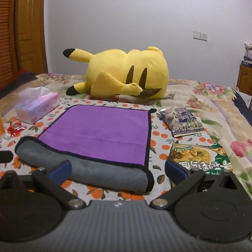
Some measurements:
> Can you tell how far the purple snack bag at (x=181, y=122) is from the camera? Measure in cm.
40.1
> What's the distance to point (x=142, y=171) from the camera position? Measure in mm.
248
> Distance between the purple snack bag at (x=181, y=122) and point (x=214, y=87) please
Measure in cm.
65.7
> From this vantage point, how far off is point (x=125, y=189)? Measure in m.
0.230
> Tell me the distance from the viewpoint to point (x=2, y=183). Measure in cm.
5.6
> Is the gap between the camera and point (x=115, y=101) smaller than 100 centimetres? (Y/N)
Y.
